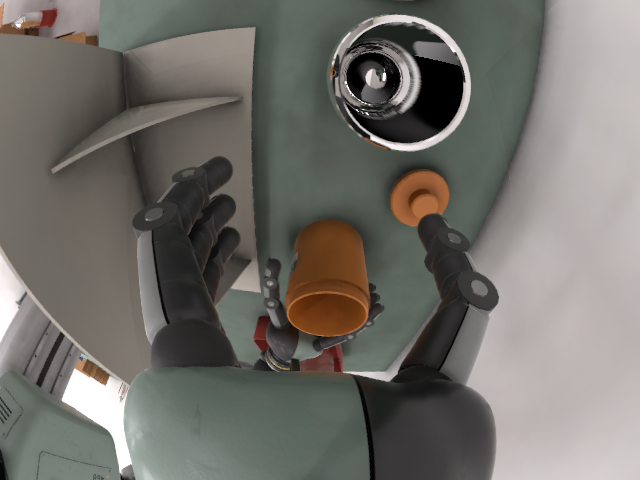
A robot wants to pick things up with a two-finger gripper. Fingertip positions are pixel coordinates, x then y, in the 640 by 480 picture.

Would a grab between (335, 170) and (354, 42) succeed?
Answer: No

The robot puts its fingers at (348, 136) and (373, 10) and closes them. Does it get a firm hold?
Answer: Yes

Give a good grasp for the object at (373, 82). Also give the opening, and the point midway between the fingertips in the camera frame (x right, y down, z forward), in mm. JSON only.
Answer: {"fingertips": [[364, 116], [371, 38]], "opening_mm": 90, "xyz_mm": [51, -172, 216]}

